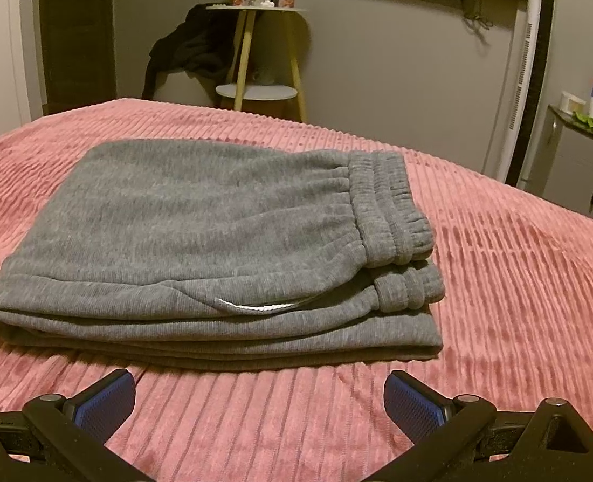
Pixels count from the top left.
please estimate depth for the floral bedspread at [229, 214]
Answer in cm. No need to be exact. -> no floral bedspread in this image
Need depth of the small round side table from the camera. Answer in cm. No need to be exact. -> 180
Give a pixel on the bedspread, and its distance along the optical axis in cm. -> [549, 293], 34 centimetres
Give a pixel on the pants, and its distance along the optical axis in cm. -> [210, 238], 29 centimetres
